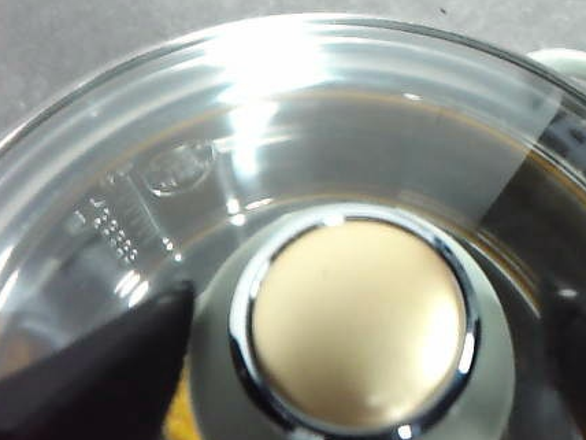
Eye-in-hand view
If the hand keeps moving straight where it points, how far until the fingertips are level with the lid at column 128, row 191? The lid at column 128, row 191: 7.5 centimetres.
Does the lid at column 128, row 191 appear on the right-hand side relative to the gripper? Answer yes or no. no
